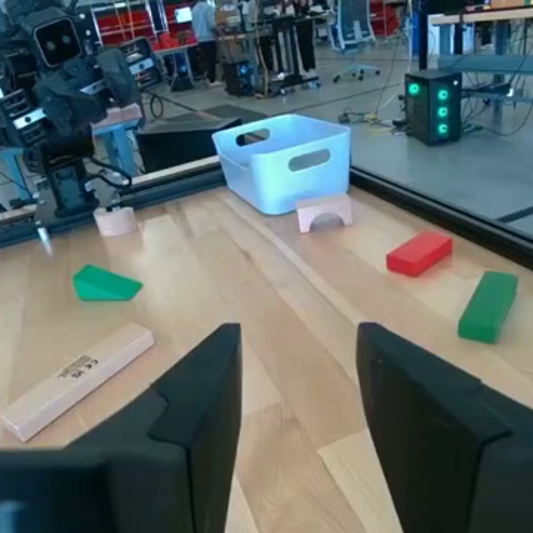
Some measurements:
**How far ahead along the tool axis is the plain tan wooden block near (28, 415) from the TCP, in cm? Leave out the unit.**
17.9

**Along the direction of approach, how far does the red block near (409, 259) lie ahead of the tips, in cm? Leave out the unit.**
31.2

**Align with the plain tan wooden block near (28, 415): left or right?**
left

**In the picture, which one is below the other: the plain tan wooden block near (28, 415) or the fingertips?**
the plain tan wooden block near (28, 415)

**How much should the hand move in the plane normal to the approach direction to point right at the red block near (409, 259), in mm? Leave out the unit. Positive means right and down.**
(+122, +92)

